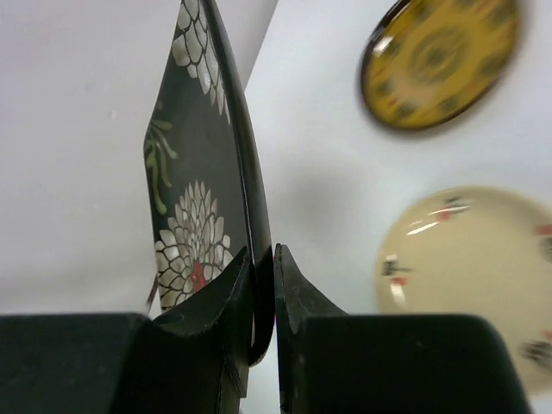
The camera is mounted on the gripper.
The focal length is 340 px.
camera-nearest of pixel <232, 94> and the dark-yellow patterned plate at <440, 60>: pixel <232, 94>
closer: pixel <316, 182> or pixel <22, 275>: pixel <316, 182>
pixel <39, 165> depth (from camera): 504 mm
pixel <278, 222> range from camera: 444 mm
